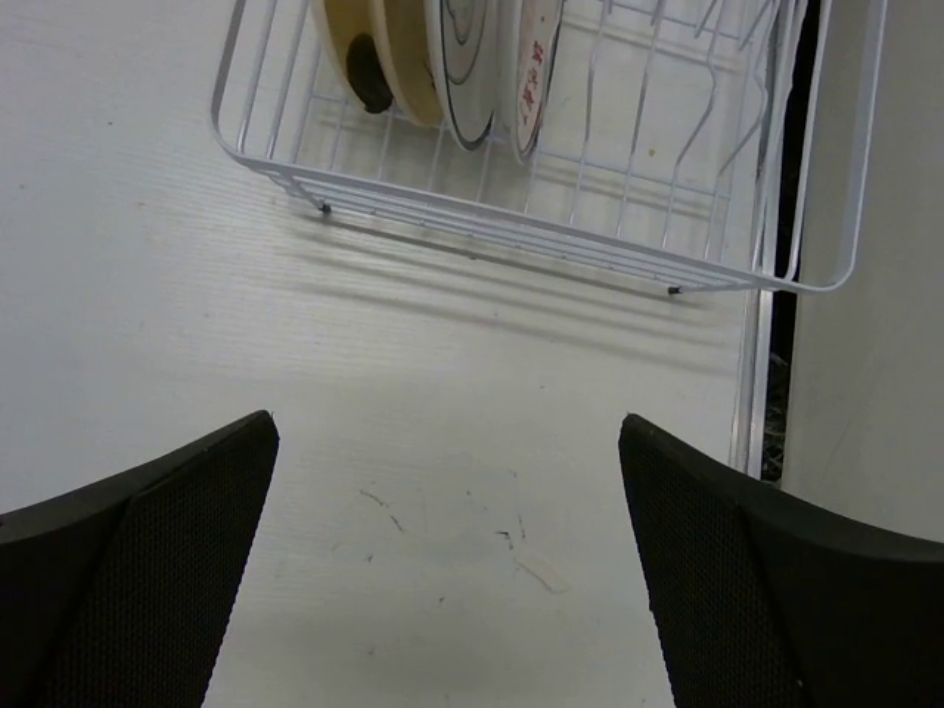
side offset from the fingertips to the beige plate at (404, 47): 27 millimeters to the left
L/R offset from the gripper to the dish rack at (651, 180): 126 millimeters to the right
fingertips → the white plate at (460, 25): 192 millimeters
forward reach from the fingertips to the dish rack: 263 millimeters
